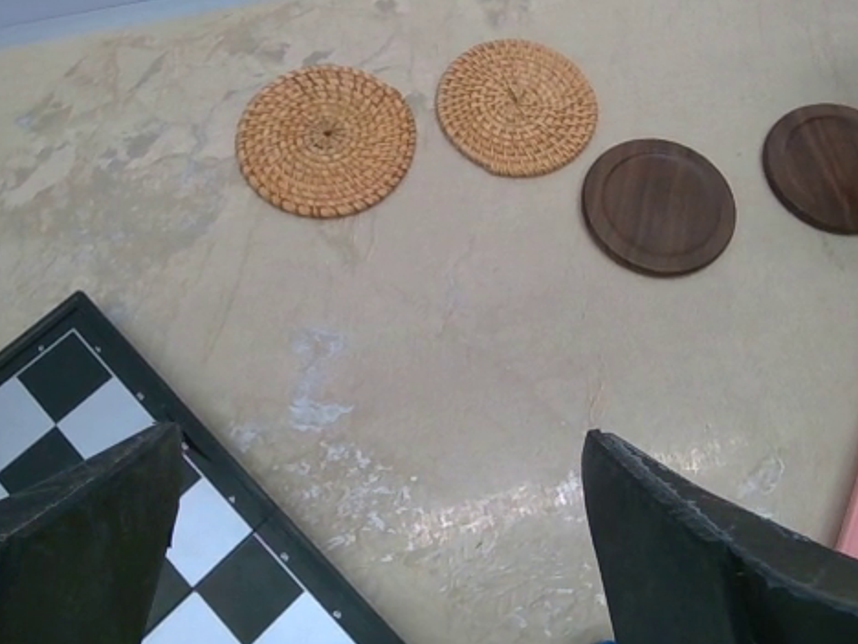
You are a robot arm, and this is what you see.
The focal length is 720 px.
To pick up the woven coaster at pixel <325, 134>, how wide is it across?
about 0.11 meters

Teleop here, how wide is the dark brown coaster at pixel <659, 204> so I can set the jaws?
about 0.09 meters

Estimate how far the woven coaster at pixel <325, 134> lies from the dark brown coaster at pixel <659, 204> in the physical scene.
about 0.20 meters

